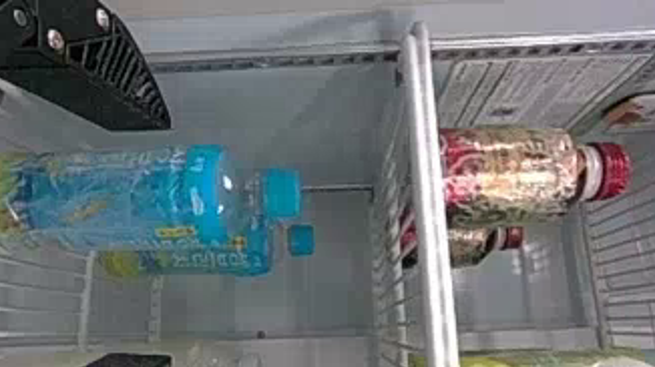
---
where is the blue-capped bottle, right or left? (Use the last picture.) Left.
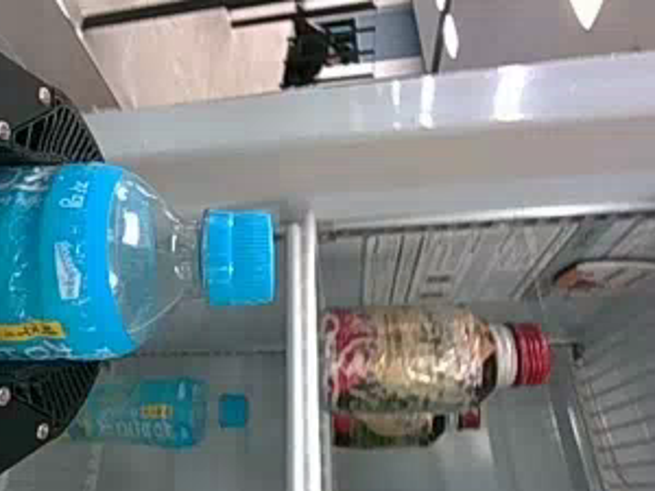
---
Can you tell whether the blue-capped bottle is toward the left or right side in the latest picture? Left.
